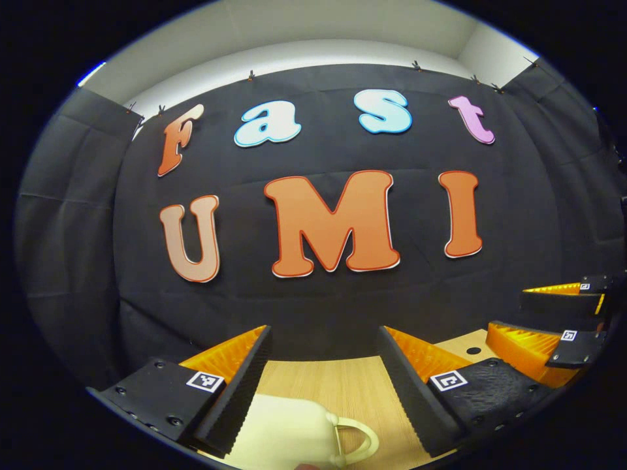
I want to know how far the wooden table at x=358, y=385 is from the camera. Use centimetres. ~50.8 cm
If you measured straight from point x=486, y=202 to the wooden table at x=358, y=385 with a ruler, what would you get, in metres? ~0.815 m
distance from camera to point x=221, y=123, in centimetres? ~61.8 cm
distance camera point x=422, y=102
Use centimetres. ~51.6 cm
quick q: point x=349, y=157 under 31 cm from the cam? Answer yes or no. no
